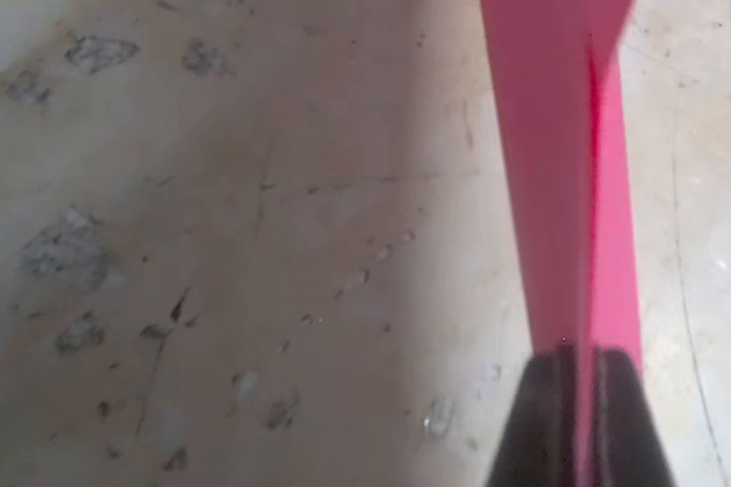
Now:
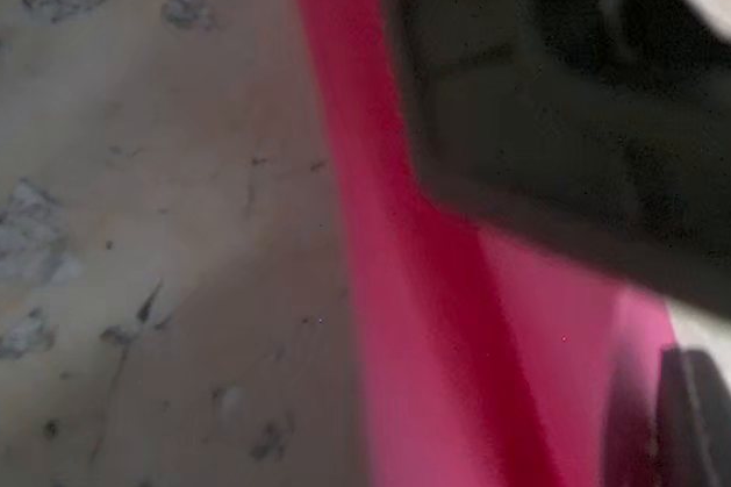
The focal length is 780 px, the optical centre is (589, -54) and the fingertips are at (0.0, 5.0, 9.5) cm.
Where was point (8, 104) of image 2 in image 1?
[58, 143]
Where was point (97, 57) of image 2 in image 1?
[129, 101]
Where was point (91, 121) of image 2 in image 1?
[126, 156]
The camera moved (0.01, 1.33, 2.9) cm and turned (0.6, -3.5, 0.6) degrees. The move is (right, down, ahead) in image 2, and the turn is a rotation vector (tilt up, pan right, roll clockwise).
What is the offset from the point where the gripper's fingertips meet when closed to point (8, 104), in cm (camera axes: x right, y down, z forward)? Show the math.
Same point in image 1: (58, 143)
Lens distortion: small
Without the rotation = (58, 143) rotated by (-0.6, 3.5, -0.6) degrees = (126, 149)
Disparity in x = 126 − 8 = 118 px
Pixels from centre = 126 − 589 = -463 px
Depth = (focal length × move right − pixels from centre × move ahead) ÷ disparity = (780 × 0.01 − (-463) × 2.9) ÷ 118 = (7.8 − (-1342.7)) ÷ 118 = 1350.5 ÷ 118 = 11.4 cm
Right of the camera ≈ -8.5 cm
Down from the camera ≈ 2.1 cm
From the fingertips = (right, down, depth) − fingertips = (-8.5, 2.1, 11.4) − (0.0, 5.0, 9.5) = (-8.5, -2.9, 1.9) cm
Between the fingers? no
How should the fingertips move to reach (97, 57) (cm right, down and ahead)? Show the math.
Same point in image 1: (129, 101)
Lens distortion: small
Without the rotation = (129, 101) rotated by (-0.6, 3.5, -0.6) degrees = (192, 109)
Disparity in x = 192 − 97 = 95 px
Pixels from centre = 192 − 589 = -397 px
Depth = (focal length × move right − pixels from centre × move ahead) ÷ disparity = (780 × 0.01 − (-397) × 2.9) ÷ 95 = (7.8 − (-1151.3)) ÷ 95 = 1159.1 ÷ 95 = 12.2 cm
Right of the camera = (x − centre x) × depth ÷ focal length = (97 − 589) × 12.2 ÷ 780 = -7.7 cm
Down from the camera = (y − centre y) × depth ÷ focal length = (57 − (-54)) × 12.2 ÷ 780 = 1.7 cm
From the fingertips = (right, down, depth) − fingertips = (-7.7, 1.7, 12.2) − (0.0, 5.0, 9.5) = (-7.7, -3.3, 2.7) cm
Between the fingers? no
